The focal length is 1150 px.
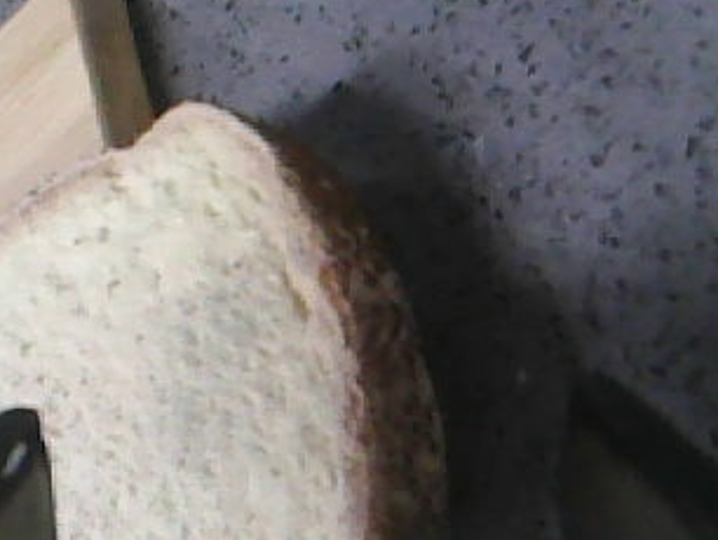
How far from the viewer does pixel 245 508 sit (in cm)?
16.4

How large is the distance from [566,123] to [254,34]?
0.076m

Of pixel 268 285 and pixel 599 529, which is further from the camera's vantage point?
pixel 268 285

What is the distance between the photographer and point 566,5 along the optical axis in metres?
0.182

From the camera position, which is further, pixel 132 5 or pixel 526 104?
pixel 132 5

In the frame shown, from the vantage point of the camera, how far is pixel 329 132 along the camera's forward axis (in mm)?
210

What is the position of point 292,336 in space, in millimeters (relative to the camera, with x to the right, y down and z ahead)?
(-9, 9, 164)

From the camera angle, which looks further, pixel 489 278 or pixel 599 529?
pixel 489 278

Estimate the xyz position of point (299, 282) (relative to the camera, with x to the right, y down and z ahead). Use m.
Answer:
(-0.009, 0.002, 0.166)

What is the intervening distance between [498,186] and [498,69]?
0.78 inches

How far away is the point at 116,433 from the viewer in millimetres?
184

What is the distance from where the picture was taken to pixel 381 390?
15.7 cm

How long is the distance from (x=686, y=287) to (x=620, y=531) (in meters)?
0.070

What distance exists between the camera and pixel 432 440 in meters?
0.162

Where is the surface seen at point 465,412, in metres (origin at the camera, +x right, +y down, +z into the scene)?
(0.016, 0.022, 0.182)

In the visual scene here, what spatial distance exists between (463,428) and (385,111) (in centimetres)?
5.7

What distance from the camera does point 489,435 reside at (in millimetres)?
179

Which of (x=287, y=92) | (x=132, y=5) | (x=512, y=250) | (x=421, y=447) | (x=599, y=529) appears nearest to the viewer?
(x=599, y=529)

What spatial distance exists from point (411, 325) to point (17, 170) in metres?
0.114

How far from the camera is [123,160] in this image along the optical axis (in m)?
0.192

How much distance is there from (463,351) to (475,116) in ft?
0.126

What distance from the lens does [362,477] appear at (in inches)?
6.02

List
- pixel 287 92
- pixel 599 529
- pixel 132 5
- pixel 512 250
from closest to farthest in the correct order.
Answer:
pixel 599 529
pixel 512 250
pixel 287 92
pixel 132 5
